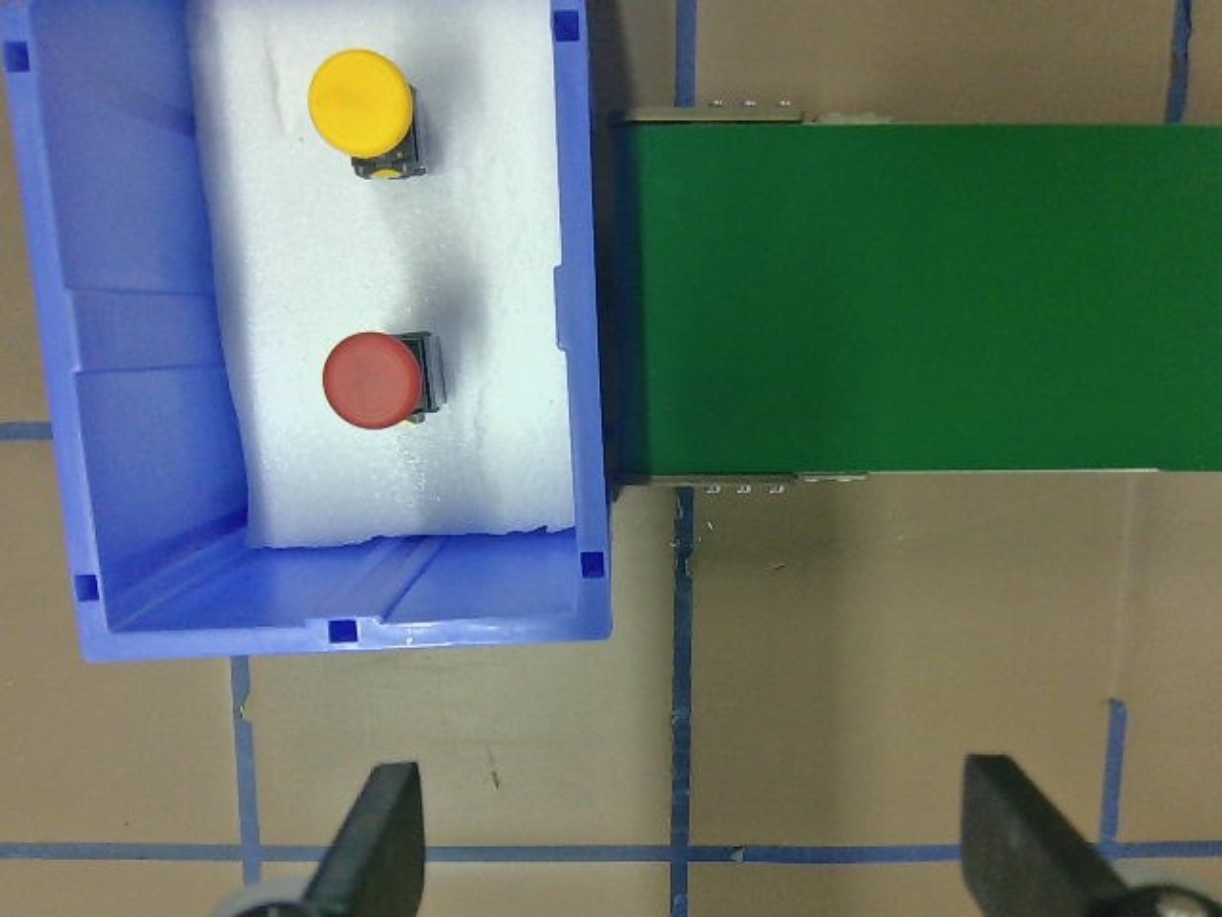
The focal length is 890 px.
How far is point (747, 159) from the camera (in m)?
0.373
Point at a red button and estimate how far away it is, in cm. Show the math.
Location: (371, 373)
Opposite edges: (323, 381), (422, 381)
Size in pixels = 422 − 323 = 99 px
Real size ≈ 3.8 cm
Distance = focal length × real size / size in pixels = 890 × 3.8 / 99 = 34.2 cm
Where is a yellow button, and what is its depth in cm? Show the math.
Location: (363, 109)
Opposite edges: (361, 50), (361, 157)
Size in pixels = 157 − 50 = 107 px
Real size ≈ 3.9 cm
Distance = focal length × real size / size in pixels = 890 × 3.9 / 107 = 32.4 cm
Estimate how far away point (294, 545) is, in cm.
43.3
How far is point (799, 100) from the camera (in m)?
0.435
